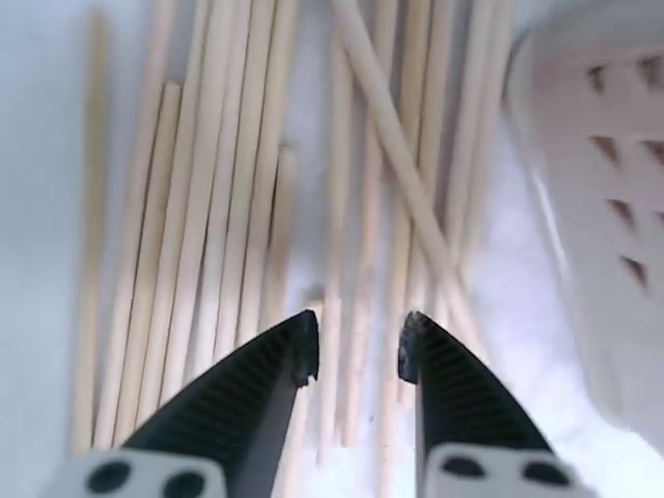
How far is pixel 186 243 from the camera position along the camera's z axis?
150mm

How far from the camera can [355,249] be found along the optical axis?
15.7cm

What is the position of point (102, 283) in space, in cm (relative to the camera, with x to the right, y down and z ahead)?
(-7.3, 1.4, 15.4)

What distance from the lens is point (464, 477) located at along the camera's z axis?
72 millimetres

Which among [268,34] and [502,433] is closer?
[502,433]

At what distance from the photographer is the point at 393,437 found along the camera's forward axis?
0.18 metres

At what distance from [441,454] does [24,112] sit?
0.14 m

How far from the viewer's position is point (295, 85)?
0.475 feet

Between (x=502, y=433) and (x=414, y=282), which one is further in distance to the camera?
(x=414, y=282)

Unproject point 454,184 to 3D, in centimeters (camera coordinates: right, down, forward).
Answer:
(4.2, -1.9, 15.2)

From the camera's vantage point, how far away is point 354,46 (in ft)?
0.44

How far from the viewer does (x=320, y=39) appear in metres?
0.14

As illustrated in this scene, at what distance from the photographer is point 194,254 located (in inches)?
5.93

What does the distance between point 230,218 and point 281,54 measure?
0.05 meters

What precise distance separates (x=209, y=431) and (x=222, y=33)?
106mm

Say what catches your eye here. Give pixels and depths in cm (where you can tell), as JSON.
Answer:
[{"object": "chopsticks", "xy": [240, 208], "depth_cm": 14.9}, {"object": "basket", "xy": [612, 208]}]

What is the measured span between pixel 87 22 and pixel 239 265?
83mm
